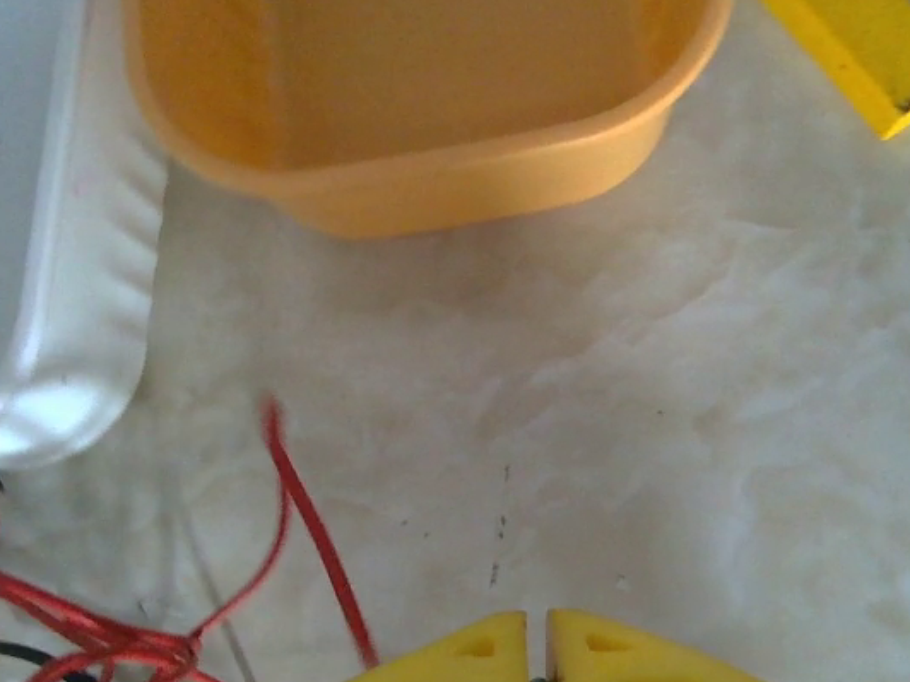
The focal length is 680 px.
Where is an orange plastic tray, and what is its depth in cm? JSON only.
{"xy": [382, 105], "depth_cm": 24.0}
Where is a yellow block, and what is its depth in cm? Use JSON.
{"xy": [864, 31], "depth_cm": 21.6}
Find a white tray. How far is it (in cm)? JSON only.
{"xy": [70, 163], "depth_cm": 18.0}
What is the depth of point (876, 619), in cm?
20.1
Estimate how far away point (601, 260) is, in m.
0.227
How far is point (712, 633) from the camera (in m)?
0.205
